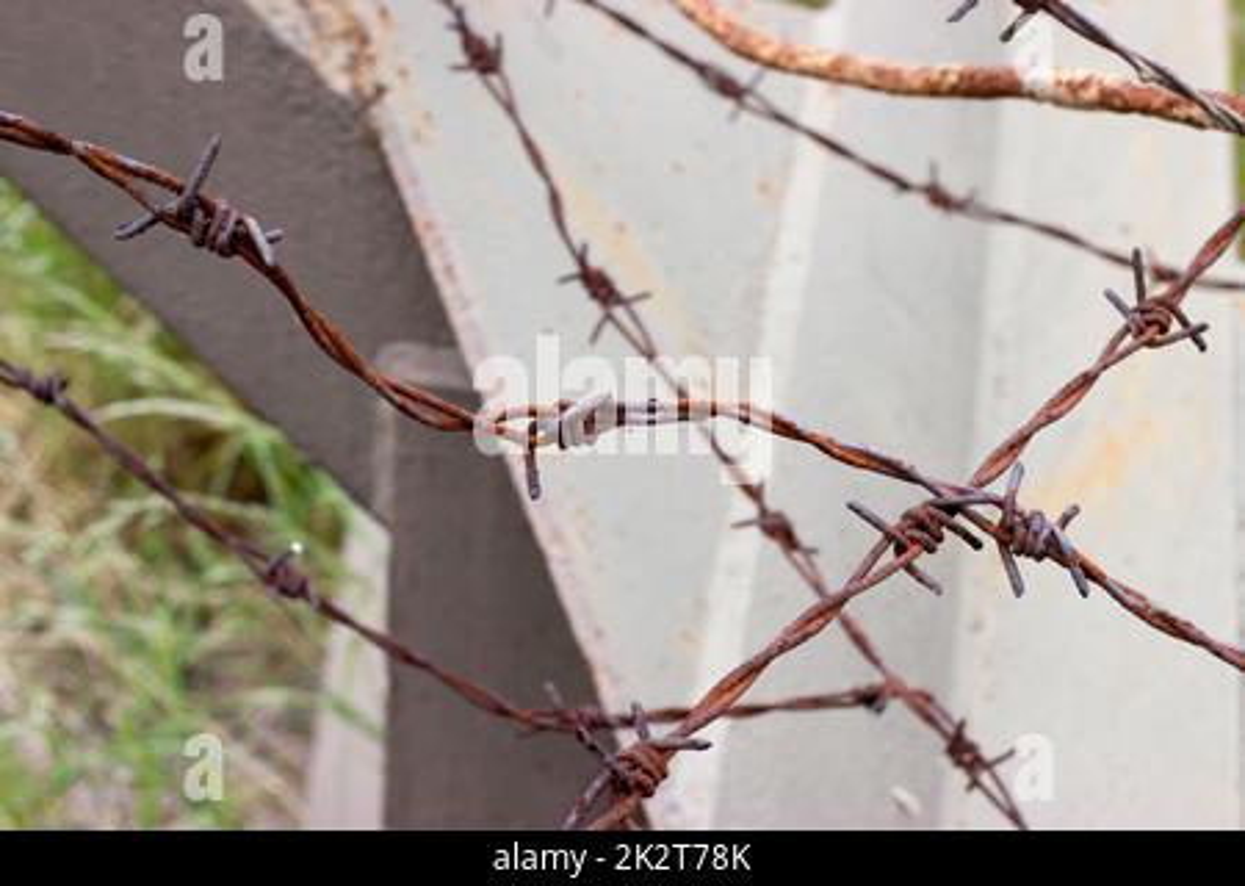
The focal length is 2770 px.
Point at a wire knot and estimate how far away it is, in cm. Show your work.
Pixel: (208, 217)
Endpoints: (161, 206), (280, 239)
Apparent span = √((280 − 161)² + (239 − 206)²) = 123 px
Actual span ≈ 2.5 cm
Distance = focal length × actual span / apparent span = 2770 × 2.5 / 123 = 56.3 cm
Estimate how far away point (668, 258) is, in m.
0.84
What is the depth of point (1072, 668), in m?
0.82
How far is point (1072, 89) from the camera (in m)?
0.68
